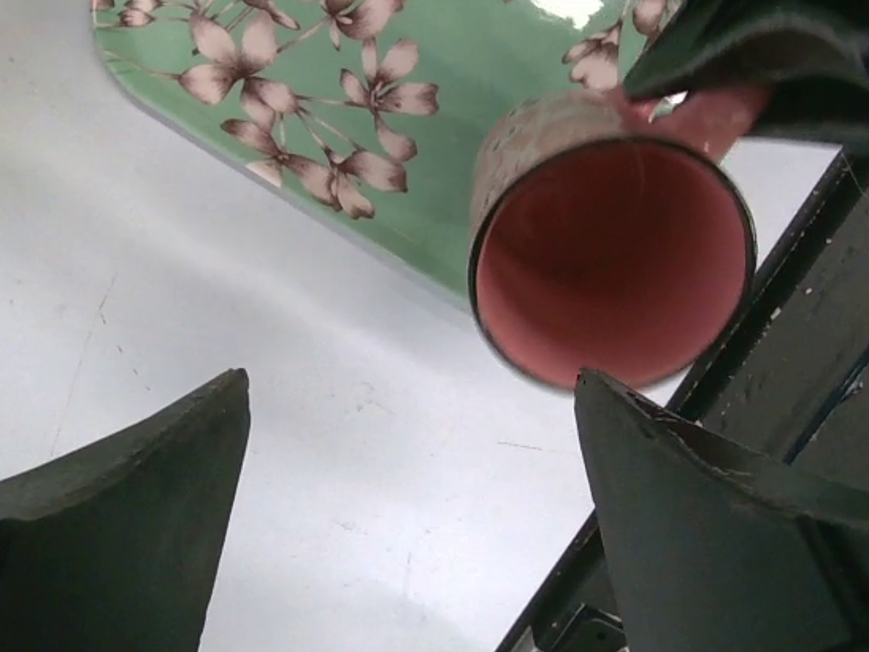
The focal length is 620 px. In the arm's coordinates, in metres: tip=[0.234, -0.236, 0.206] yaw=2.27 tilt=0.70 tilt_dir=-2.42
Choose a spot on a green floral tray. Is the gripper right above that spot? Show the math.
Green floral tray: at (382, 67)
Where the gripper would land: (421, 278)
Error right in the image ≈ -0.019 m
Error up in the image ≈ 0.109 m
Image right, in the arm's axes = (cos(yaw), sin(yaw)) = (cos(2.27), sin(2.27)) = (-0.644, 0.765)
Image up, in the arm's axes = (-sin(yaw), cos(yaw)) = (-0.765, -0.644)
Move = error right * image right + error up * image up = -0.019 * (-0.644, 0.765) + 0.109 * (-0.765, -0.644) = (-0.071, -0.085) m
Target = tip + move = (0.234, -0.236) + (-0.071, -0.085) = (0.163, -0.321) m
Length of the move = sqrt((-0.071)^2 + (-0.085)^2) = 0.111 m
Lined up (within 0.02 m)? 0.111 >= 0.02, so no
